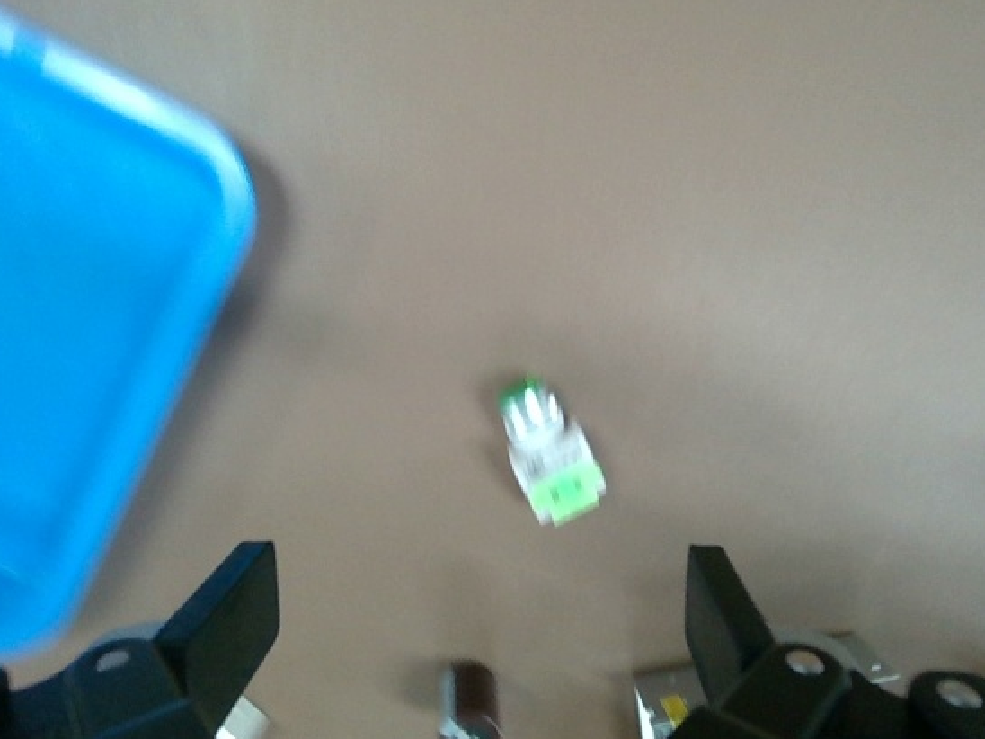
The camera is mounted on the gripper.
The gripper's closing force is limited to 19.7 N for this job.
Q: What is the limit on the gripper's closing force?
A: The closing force is limited to 19.7 N.
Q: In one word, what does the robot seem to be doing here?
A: Sorting
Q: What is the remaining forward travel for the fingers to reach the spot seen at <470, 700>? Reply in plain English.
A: Something like 0.163 m.
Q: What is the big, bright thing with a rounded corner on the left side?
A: A blue plastic tray
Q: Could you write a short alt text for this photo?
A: A gripper's black fingers hover over a brownish surface with a few small parts and a blue container.
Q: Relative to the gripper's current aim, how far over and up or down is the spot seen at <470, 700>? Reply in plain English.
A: Needs 0.017 m left and 0.138 m down to point at the spot seen at <470, 700>.
